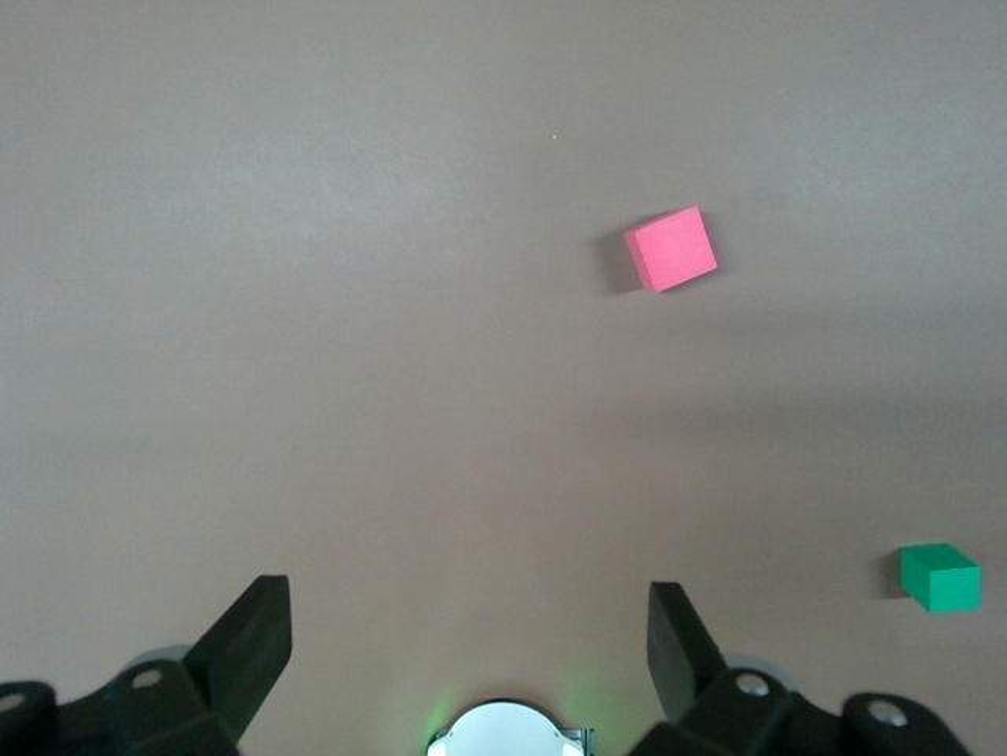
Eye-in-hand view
To get to the green cube @ (941, 578), must the pink cube @ (669, 248) move right or left in the picture?
A: left
B: right
-> B: right
Estimate the width of the pink cube @ (669, 248): is it above 1 inch?
A: No
B: Yes
-> B: Yes
In screen terms, is the pink cube @ (669, 248) up or down from the green cube @ (941, 578)?
A: down
B: up
-> B: up
